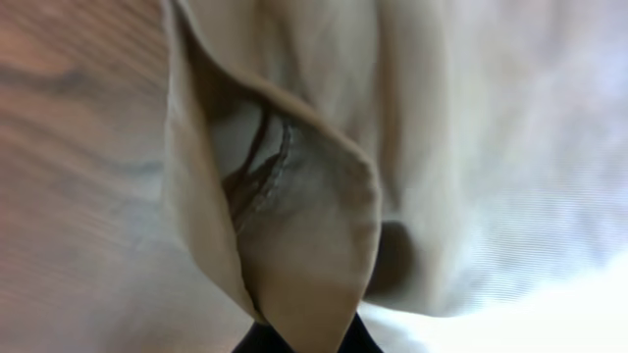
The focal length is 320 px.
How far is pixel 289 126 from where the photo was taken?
0.102m

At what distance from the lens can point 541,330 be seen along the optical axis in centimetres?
13.6

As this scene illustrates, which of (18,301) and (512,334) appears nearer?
(18,301)

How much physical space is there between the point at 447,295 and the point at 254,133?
9.8 centimetres

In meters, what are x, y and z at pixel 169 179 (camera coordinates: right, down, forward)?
(-0.044, 0.001, 0.095)

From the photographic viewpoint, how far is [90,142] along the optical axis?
0.088 meters

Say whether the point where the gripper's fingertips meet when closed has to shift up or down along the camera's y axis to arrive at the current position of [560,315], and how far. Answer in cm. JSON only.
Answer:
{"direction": "down", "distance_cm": 2.5}

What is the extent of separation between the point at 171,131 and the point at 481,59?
0.095 metres

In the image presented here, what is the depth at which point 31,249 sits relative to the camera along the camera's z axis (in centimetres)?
10.2

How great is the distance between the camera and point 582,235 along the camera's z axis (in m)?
0.117

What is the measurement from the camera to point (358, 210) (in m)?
0.112

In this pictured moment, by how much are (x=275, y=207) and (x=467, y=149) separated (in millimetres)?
68

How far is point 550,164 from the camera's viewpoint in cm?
10.8

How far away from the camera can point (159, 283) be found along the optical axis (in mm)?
110

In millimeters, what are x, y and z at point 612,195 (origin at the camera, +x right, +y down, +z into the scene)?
(104, 6, 110)

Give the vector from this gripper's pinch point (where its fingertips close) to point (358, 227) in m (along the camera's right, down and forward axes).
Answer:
(0.016, -0.016, 0.018)

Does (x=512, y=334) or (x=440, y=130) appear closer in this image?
(x=440, y=130)

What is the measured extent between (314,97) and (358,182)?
0.106 ft

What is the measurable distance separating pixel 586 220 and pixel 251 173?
0.397 feet

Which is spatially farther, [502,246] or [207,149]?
[502,246]

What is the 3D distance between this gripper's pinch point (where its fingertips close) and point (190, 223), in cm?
4.6

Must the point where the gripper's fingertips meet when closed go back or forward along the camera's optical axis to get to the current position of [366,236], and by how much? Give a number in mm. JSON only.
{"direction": "forward", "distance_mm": 19}

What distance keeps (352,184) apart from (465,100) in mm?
45

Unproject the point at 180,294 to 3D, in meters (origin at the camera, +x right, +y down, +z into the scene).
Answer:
(-0.048, 0.041, 0.112)

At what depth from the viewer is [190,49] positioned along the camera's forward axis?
0.084 m
